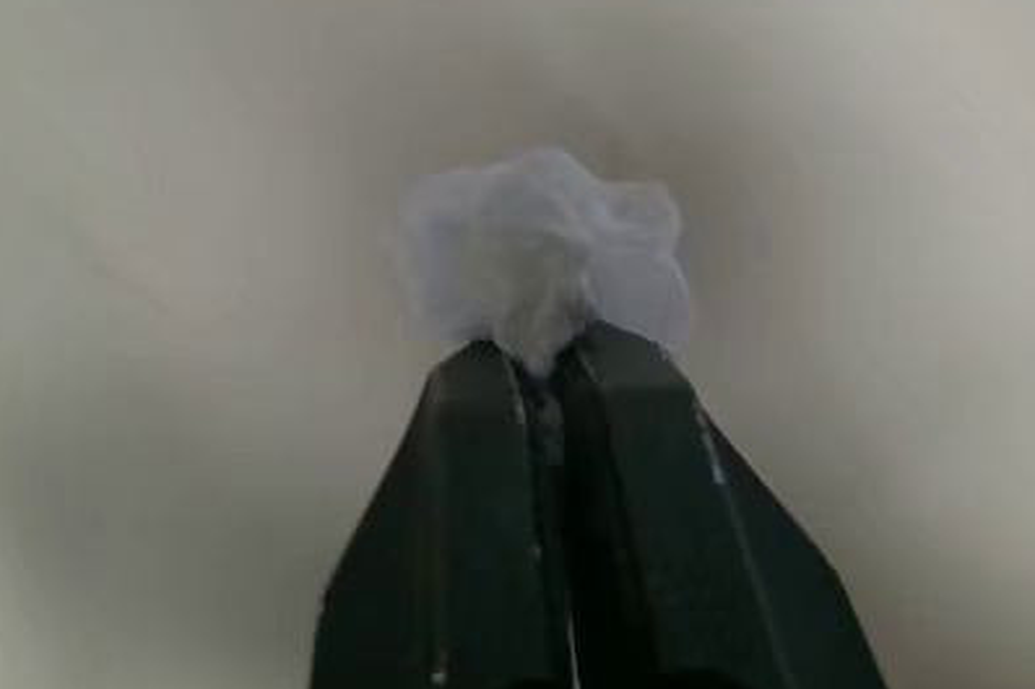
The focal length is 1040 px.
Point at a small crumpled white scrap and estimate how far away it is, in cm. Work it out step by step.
Location: (539, 250)
Edges: (406, 277), (678, 246)
Span in pixels = √((678 − 406)² + (277 − 246)²) = 274 px
Real span ≈ 2.6 cm
Depth = focal length × real span ÷ span in pixels = 1040 × 2.6 ÷ 274 = 9.9 cm
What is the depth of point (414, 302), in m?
0.098
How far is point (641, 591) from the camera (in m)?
0.062
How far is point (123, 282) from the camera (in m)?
0.105
